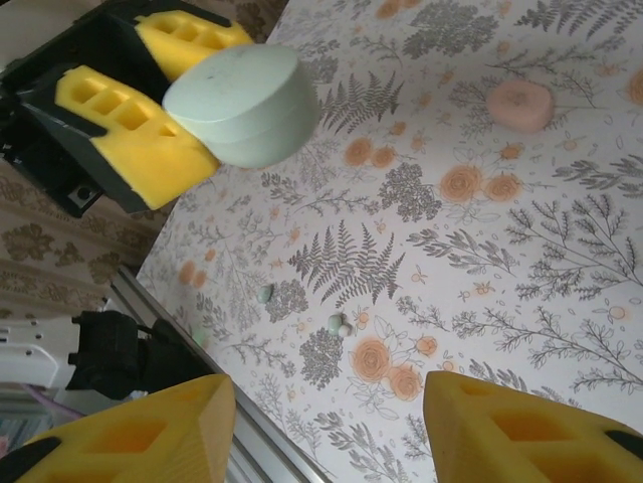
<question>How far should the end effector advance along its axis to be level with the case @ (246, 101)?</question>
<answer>51 millimeters</answer>
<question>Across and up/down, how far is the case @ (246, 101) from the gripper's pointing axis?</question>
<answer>23 millimeters left, 60 millimeters up</answer>
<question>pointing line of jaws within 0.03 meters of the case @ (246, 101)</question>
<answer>no</answer>
